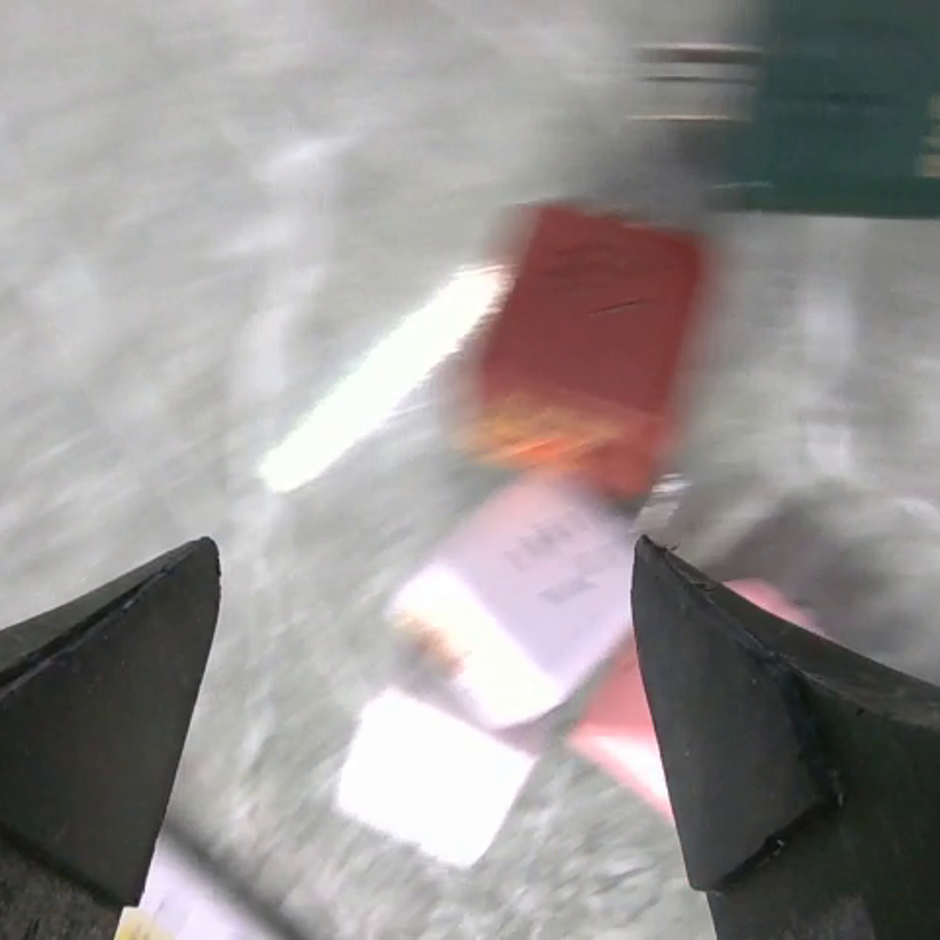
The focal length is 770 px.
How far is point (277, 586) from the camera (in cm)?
33.8
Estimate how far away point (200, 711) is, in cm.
38.7
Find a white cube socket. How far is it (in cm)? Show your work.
Pixel: (517, 606)
Endpoints: (460, 529), (597, 666)
Size in the image = √((597 - 460)² + (666 - 529)²) = 194 px
Actual size ≈ 5.5 cm
Distance = focal length · actual size / size in the image = 770 · 5.5 / 194 = 21.8 cm
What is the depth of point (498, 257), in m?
0.25
